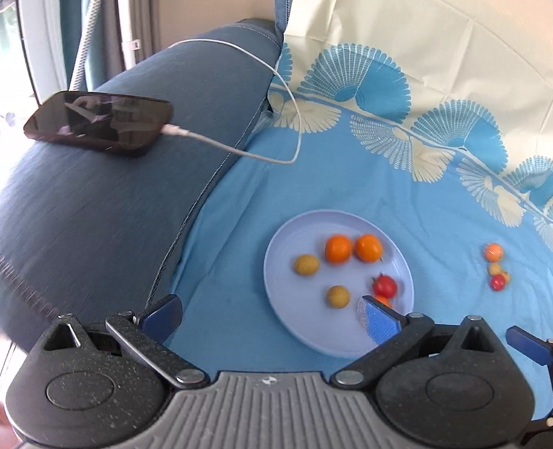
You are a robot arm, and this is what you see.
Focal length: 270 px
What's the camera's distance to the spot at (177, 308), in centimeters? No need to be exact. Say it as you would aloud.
Thirteen centimetres
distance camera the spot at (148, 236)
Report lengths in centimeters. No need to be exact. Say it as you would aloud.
Twenty-two centimetres
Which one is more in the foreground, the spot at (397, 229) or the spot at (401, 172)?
The spot at (397, 229)
